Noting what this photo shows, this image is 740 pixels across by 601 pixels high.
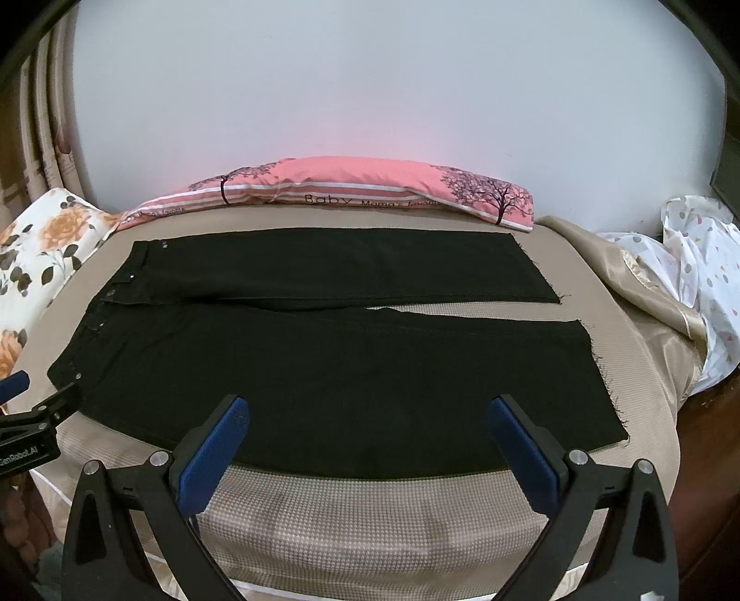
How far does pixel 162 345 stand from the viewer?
283 mm

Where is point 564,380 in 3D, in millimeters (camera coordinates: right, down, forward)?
(226, 77, 269)

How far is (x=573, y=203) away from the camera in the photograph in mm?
620

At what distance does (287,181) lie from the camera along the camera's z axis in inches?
19.53

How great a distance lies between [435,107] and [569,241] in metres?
0.434

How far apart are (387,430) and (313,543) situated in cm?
11.8

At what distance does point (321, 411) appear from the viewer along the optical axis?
0.246 meters

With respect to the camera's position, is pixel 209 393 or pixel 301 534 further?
pixel 209 393

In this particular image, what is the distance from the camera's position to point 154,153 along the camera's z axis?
0.594 meters

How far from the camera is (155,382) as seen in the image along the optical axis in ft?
0.813

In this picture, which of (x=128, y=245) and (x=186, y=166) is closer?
(x=128, y=245)

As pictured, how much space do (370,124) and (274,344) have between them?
560 mm

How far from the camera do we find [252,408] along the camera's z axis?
0.797ft

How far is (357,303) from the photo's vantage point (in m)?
0.349

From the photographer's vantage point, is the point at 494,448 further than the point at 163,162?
No

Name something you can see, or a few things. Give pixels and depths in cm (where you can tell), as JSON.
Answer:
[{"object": "pink striped pillow", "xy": [361, 189], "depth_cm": 49.9}, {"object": "satin beige sheet", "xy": [648, 296]}]

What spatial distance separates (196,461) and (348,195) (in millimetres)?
520

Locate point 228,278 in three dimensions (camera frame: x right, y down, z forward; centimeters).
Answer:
(-18.9, -4.8, 35.0)
